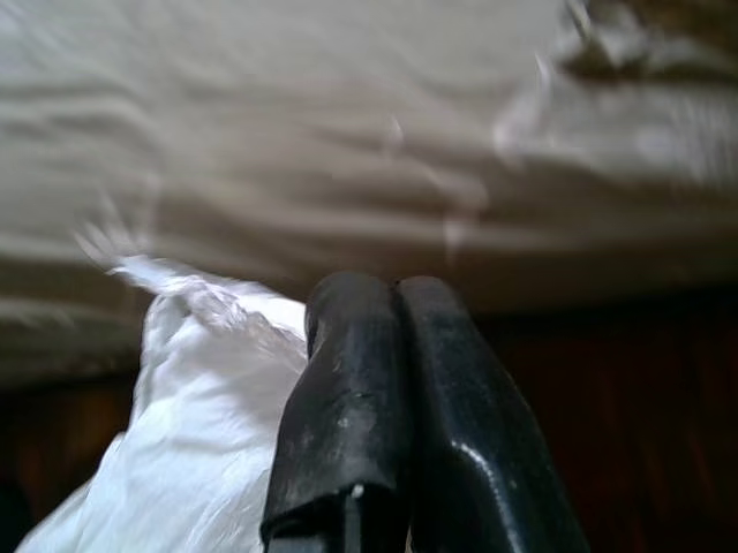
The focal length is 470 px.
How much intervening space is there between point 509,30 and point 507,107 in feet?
0.17

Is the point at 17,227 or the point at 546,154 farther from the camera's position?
the point at 546,154

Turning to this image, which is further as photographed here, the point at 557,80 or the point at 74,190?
the point at 557,80

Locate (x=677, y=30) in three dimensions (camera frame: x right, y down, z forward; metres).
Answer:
(0.209, -0.165, 0.310)

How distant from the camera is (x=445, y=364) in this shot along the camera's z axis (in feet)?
0.21

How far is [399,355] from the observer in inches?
2.53

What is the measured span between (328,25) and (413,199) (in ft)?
0.40

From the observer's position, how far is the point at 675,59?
0.31 metres

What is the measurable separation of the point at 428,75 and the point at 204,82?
0.444 ft

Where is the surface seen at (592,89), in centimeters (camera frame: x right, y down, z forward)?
(14.8, -12.2, 30.3)

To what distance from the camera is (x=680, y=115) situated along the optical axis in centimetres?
31.1

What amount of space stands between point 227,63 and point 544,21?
0.674 feet

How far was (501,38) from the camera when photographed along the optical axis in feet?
0.98

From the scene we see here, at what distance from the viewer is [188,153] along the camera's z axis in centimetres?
26.2

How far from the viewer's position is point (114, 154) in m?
0.25

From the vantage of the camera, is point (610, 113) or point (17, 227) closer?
point (17, 227)

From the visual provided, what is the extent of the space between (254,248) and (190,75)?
107 millimetres

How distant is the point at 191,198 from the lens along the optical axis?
26.5cm

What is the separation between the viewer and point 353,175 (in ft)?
0.94

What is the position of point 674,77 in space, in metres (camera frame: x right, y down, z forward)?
(0.207, -0.133, 0.310)

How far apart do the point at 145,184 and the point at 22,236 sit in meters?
0.07
